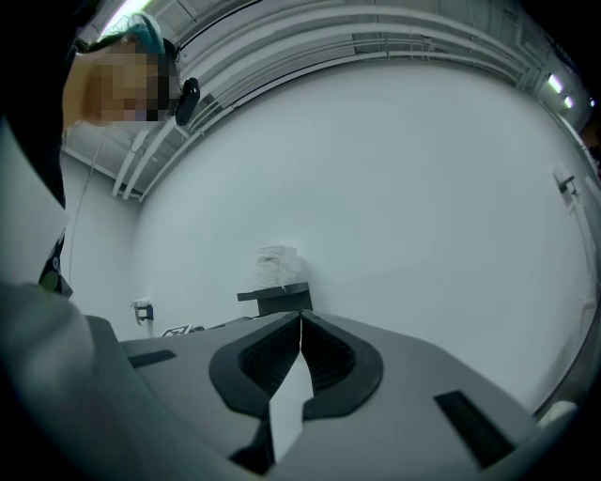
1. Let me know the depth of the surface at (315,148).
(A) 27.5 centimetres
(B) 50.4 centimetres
B
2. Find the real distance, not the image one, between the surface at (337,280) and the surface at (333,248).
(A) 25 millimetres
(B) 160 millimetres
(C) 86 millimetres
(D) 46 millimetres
C
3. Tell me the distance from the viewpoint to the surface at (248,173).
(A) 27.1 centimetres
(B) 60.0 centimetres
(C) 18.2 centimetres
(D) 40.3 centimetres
B
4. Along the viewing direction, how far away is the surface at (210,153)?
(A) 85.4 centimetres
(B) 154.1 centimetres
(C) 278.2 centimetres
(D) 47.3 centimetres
A
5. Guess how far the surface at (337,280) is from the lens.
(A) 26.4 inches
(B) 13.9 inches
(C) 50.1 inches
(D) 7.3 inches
B
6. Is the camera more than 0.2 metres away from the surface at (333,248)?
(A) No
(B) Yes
B
